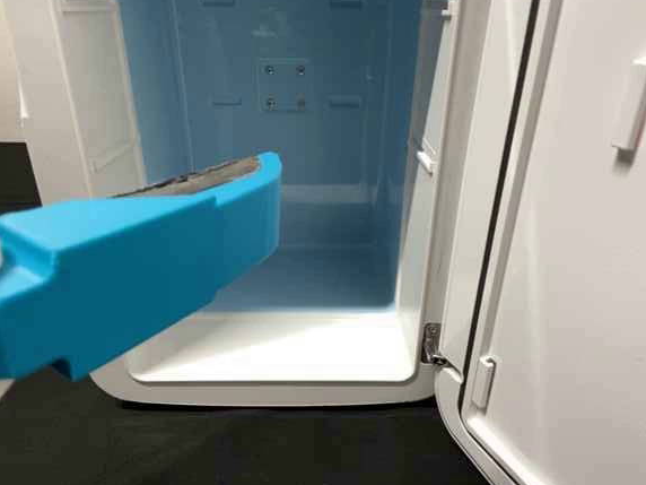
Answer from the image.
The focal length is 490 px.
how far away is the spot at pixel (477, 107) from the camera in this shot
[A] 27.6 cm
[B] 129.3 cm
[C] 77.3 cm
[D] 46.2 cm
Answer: A
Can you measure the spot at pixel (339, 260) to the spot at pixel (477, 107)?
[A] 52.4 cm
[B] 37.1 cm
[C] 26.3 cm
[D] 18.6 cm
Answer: C
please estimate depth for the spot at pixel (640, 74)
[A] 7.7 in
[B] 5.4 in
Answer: A
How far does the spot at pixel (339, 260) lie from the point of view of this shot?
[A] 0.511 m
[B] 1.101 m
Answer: A
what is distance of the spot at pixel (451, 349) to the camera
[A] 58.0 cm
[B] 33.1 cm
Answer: B
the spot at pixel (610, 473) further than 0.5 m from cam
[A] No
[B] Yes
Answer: A
